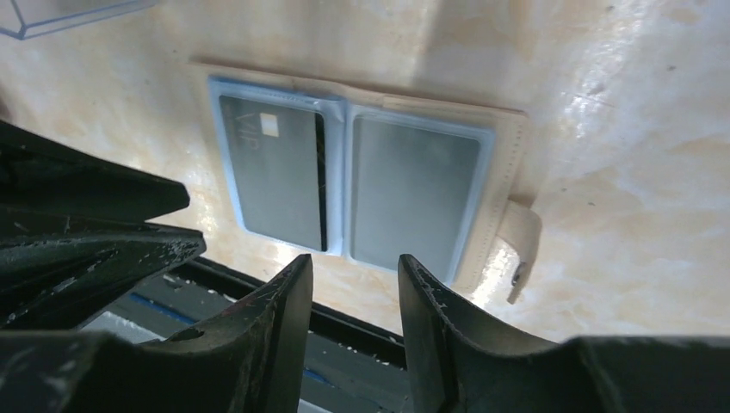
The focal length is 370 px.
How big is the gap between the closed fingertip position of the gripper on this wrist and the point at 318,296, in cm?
12.3

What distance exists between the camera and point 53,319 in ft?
0.454

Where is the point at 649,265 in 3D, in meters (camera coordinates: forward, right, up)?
(0.162, 0.125, -0.025)

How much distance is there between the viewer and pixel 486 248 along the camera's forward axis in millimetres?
186

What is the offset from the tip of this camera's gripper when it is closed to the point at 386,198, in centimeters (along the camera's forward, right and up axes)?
(3.7, 1.5, 2.6)

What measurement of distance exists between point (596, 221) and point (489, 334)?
11.5 cm

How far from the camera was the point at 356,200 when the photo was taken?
0.192 m

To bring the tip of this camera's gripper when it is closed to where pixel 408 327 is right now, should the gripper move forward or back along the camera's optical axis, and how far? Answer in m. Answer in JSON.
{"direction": "back", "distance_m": 0.034}

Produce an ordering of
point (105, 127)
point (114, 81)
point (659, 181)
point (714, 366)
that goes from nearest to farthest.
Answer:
1. point (714, 366)
2. point (659, 181)
3. point (114, 81)
4. point (105, 127)

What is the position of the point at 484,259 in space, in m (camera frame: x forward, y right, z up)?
(0.191, 0.061, -0.026)

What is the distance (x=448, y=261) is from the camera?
197 mm

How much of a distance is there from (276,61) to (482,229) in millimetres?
124

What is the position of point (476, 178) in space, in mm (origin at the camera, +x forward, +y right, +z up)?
(165, 49, 14)

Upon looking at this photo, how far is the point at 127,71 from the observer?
0.198 meters

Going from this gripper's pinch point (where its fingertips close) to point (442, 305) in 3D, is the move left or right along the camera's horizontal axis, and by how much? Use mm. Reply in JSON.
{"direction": "right", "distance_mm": 23}

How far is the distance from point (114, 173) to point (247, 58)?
0.076m

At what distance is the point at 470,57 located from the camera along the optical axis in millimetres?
138

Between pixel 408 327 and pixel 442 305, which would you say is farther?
pixel 408 327

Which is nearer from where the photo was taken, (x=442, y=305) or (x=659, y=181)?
(x=442, y=305)

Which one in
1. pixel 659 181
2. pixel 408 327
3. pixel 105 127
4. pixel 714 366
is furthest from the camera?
pixel 105 127

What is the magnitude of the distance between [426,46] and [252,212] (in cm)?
13.2

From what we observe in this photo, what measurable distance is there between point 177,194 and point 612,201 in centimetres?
19.3

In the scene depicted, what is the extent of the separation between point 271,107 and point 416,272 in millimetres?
102

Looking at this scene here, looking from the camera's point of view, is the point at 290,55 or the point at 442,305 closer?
the point at 442,305

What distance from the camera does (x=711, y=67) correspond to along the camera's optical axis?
0.380ft

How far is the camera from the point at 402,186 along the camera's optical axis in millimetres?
179

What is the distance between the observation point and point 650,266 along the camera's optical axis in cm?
16.2
